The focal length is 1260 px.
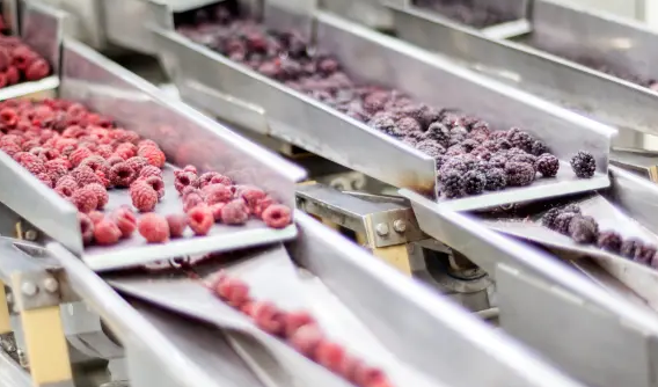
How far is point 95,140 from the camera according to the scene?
8.90 feet

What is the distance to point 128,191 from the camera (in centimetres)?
250

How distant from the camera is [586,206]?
249 centimetres

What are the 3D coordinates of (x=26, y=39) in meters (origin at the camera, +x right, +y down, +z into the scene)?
(-0.81, -0.41, 3.36)

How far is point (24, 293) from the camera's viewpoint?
6.60ft

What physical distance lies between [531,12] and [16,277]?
7.22 ft

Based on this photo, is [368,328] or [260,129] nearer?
[368,328]

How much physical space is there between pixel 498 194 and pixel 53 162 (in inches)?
34.5

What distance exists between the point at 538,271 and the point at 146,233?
26.1 inches

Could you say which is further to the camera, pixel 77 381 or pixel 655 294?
pixel 77 381

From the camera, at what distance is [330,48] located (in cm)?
345

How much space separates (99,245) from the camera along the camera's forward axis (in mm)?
2160

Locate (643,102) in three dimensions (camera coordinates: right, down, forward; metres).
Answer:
(0.73, -0.21, 2.94)

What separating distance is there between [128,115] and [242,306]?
94 centimetres

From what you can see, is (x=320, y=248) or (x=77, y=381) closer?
(x=320, y=248)

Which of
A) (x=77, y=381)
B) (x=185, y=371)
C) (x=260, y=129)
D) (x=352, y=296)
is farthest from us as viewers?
(x=77, y=381)

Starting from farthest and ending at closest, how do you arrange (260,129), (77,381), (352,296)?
(77,381) → (260,129) → (352,296)

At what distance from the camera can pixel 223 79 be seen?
3.12 metres

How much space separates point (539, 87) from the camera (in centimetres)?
327

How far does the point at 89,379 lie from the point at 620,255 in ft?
6.62

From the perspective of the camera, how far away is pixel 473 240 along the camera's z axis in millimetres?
2253

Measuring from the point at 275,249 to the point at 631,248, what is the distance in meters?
0.63

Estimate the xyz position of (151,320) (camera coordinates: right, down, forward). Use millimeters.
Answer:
(-290, 207, 2062)
